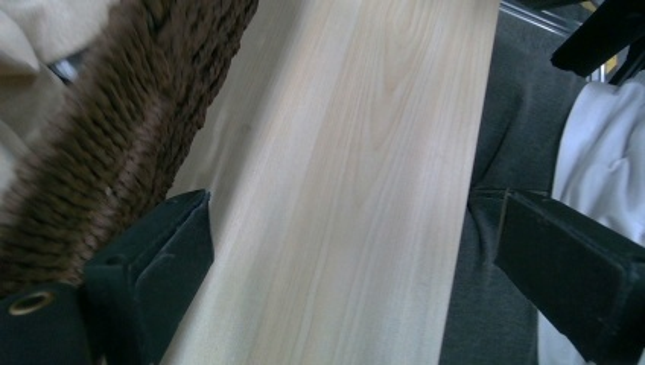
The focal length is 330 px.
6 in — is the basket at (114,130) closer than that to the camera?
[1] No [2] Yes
[2]
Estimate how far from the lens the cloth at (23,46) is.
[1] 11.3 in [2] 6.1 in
[2]
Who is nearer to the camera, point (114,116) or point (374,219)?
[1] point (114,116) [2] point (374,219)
[1]
